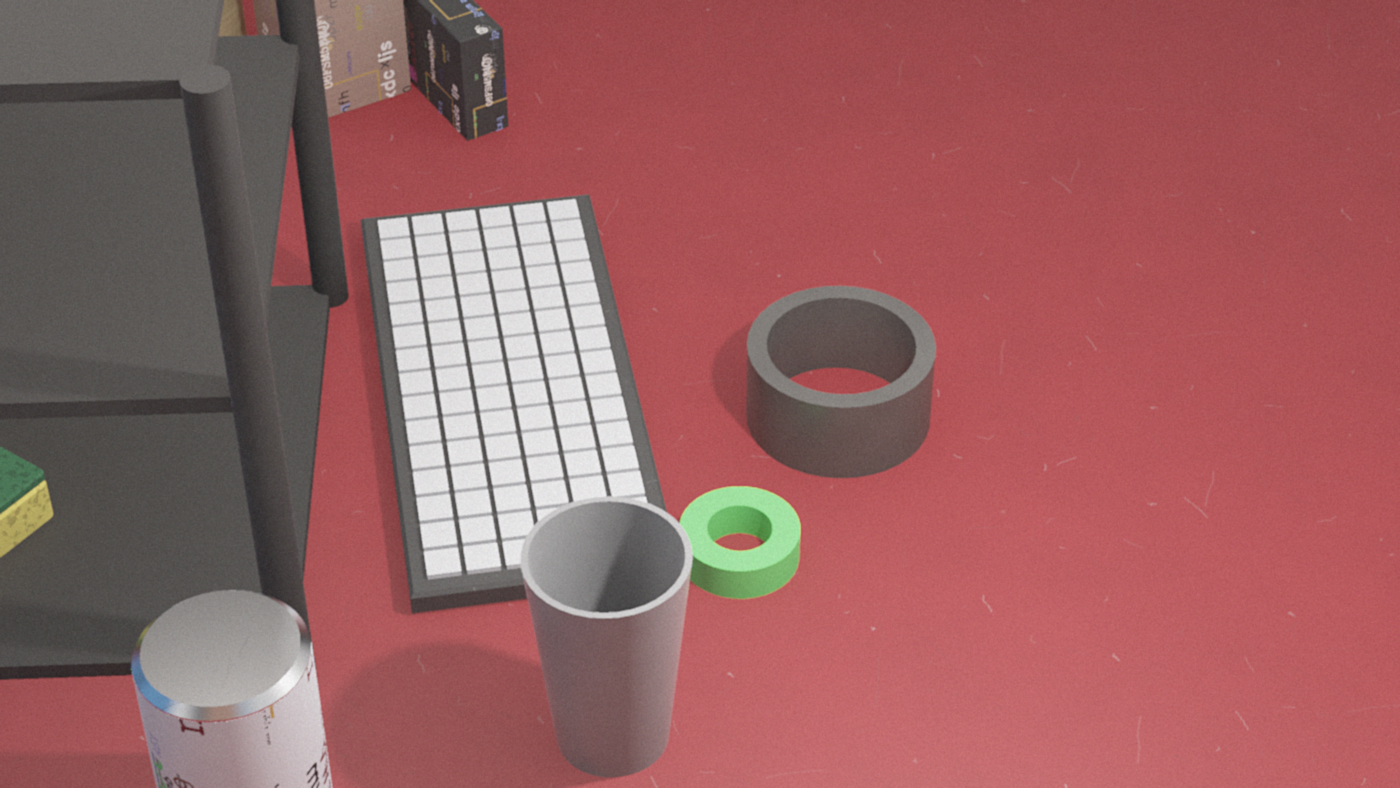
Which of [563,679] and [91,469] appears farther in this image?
[91,469]

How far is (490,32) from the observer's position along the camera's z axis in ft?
4.905

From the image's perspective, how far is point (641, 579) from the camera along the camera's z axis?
3.798ft

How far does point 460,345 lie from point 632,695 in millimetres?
304

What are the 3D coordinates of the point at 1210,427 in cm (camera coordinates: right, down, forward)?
(26.4, 1.7, 134.3)

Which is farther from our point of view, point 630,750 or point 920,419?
point 920,419

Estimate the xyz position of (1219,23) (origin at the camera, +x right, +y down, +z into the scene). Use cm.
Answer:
(32.5, -23.2, 162.8)

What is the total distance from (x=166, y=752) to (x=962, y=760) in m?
0.354

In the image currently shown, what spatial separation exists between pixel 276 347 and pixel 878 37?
45.6 cm

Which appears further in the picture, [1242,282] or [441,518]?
[1242,282]

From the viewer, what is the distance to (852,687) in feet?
3.963

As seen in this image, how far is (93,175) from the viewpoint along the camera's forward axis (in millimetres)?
1222

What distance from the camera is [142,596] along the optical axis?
48.83 inches

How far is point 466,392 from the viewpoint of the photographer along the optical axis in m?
1.339

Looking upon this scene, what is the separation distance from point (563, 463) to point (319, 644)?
158mm

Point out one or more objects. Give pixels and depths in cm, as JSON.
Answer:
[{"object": "box", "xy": [458, 63], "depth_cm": 150.1}]

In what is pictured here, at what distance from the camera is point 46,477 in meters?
1.303

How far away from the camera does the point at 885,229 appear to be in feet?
4.821
